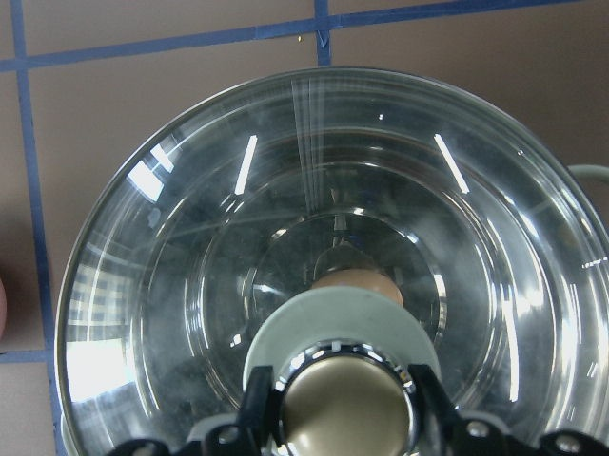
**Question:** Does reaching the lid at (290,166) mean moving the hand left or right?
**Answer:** Left, no doubt.

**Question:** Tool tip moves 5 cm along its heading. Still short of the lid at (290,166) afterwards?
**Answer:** yes

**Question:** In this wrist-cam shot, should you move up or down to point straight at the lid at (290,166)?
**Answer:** Direction: up.

